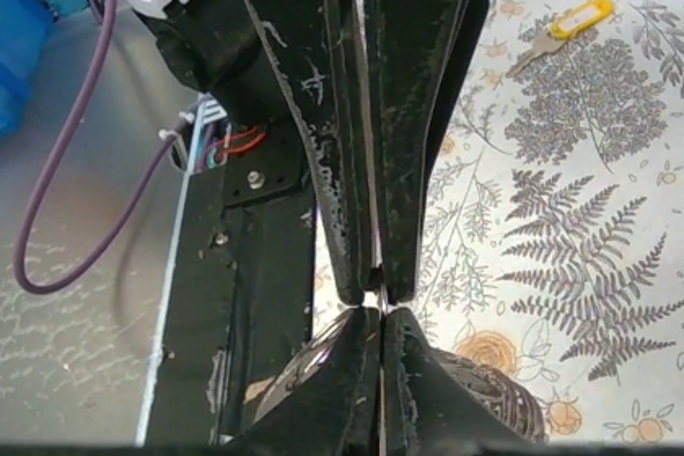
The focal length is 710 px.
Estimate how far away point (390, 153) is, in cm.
13.2
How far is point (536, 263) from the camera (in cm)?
43.4
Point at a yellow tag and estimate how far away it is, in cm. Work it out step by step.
Pixel: (580, 18)
Endpoints: (553, 35), (610, 0)
Size in pixels = sqrt((610 - 553)^2 + (35 - 0)^2) = 67 px
Physical size ≈ 5.0 cm
Depth = focal length * physical size / size in pixels = 710 * 5.0 / 67 = 53.0 cm
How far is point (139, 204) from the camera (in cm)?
61.6
